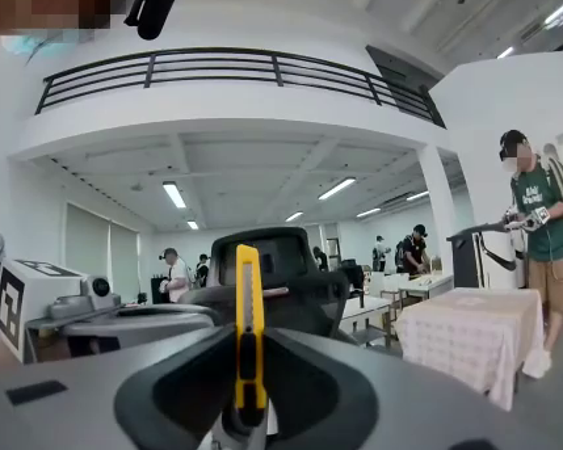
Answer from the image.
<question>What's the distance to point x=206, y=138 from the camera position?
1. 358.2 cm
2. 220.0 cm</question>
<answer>2</answer>
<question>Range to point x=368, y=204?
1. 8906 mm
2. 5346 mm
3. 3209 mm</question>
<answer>2</answer>
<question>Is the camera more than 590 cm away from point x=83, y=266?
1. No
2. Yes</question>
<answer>1</answer>
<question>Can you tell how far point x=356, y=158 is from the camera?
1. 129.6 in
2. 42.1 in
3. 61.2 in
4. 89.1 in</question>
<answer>1</answer>
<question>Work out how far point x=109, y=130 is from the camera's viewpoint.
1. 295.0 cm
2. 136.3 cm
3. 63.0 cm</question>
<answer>2</answer>
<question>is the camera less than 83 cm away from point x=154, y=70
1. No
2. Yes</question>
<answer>1</answer>
